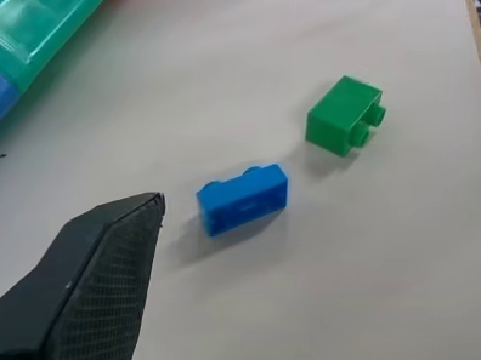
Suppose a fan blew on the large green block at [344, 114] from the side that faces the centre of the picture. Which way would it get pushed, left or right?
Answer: Right.
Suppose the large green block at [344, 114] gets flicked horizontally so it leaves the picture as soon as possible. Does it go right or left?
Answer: Right.
